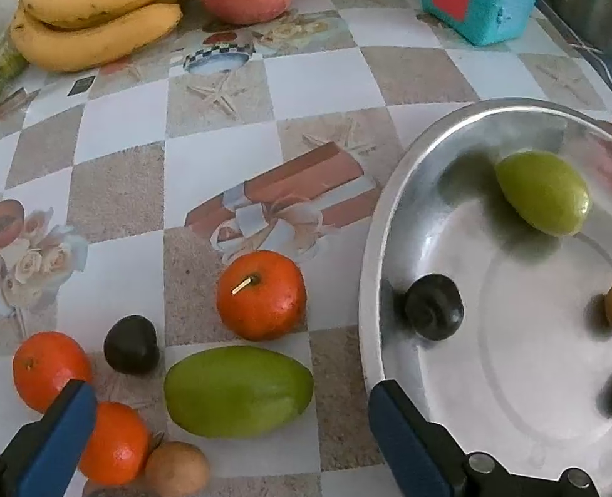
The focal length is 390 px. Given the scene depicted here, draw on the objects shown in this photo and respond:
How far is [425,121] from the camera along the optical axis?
0.215 metres

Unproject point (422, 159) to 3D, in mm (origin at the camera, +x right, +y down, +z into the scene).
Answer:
(54, -40, 166)

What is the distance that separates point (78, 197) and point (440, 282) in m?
0.208

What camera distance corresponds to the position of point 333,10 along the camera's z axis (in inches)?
10.77

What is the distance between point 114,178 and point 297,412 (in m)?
0.171

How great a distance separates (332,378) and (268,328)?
1.50 inches

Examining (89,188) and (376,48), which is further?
(376,48)

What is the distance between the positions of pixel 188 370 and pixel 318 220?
3.81 inches

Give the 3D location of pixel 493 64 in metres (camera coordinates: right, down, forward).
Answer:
(0.147, -0.138, 0.242)

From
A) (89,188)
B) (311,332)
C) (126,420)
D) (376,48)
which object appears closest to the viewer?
(126,420)

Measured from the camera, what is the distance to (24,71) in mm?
292

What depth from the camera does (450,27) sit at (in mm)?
262

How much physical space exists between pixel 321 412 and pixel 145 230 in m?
0.130

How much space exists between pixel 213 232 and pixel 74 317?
89 mm

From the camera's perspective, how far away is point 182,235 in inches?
7.51

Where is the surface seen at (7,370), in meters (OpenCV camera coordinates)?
(-0.168, 0.069, 0.162)

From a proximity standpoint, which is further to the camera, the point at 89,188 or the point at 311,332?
the point at 89,188

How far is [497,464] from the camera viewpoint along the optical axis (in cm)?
7.2

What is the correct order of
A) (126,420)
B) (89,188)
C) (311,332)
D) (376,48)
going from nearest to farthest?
(126,420)
(311,332)
(89,188)
(376,48)

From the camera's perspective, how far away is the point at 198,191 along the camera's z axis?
7.91 inches

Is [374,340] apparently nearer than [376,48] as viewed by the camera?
Yes

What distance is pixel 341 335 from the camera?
0.549 ft

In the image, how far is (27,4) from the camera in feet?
0.725
